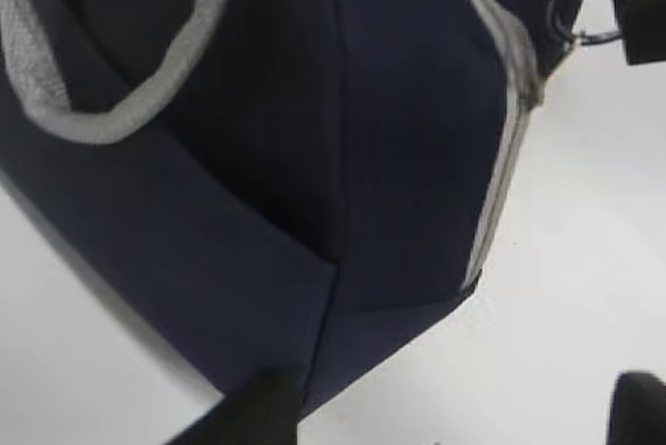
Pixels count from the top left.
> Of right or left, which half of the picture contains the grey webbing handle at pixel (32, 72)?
left
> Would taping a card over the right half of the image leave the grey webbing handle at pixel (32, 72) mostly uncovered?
yes
